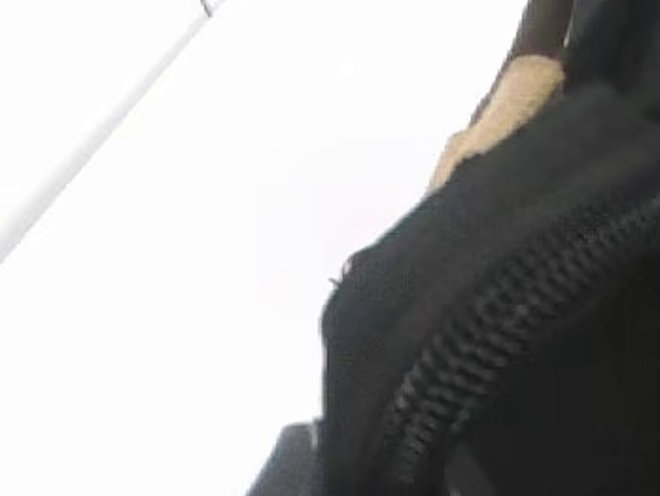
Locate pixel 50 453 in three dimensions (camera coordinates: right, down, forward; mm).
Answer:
(-96, 70, 323)

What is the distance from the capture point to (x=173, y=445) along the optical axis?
31.5 cm

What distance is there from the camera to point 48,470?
31.8 cm

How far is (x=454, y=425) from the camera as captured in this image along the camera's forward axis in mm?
100

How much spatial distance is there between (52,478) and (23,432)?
0.95 inches

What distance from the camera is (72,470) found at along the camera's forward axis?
0.316 meters

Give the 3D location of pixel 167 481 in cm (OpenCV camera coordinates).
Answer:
(-5.3, 7.6, 30.6)

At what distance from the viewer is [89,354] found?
349 millimetres

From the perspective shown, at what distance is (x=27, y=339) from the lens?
0.359 metres

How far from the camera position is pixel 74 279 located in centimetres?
37.7

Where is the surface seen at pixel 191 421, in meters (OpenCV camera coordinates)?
(-0.047, 0.059, 0.320)

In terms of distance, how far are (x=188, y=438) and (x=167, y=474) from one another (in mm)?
14

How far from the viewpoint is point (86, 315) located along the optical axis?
0.363 meters

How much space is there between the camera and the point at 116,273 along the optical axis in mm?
374
